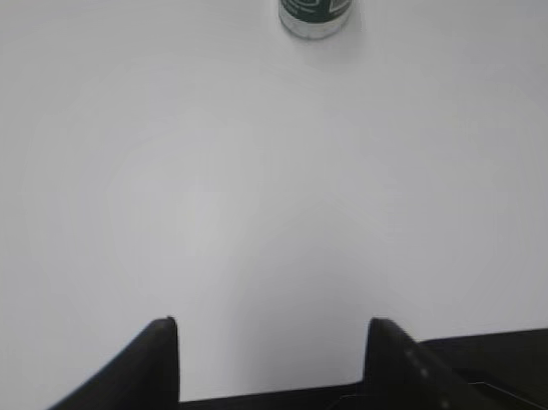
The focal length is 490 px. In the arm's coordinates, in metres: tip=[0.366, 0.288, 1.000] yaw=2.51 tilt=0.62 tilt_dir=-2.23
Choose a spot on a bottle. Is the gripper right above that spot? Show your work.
Bottle: pixel (312, 19)
Where the gripper would land: (257, 355)
Error right in the picture ≈ 0.038 m
Error up in the picture ≈ 0.247 m
Picture right, in the arm's axes = (cos(yaw), sin(yaw)) = (cos(2.51), sin(2.51)) = (-0.807, 0.590)
Picture up, in the arm's axes = (-sin(yaw), cos(yaw)) = (-0.590, -0.807)
Move = error right × picture right + error up × picture up = 0.038 × (-0.807, 0.590) + 0.247 × (-0.590, -0.807) = (-0.176, -0.177) m
Goal = tip + move = (0.366, 0.288) + (-0.176, -0.177) = (0.190, 0.111) m
Length of the move = √((-0.176)² + (-0.177)²) = 0.250 m
Lined up (within 0.02 m)? 0.250 ≥ 0.02, so no
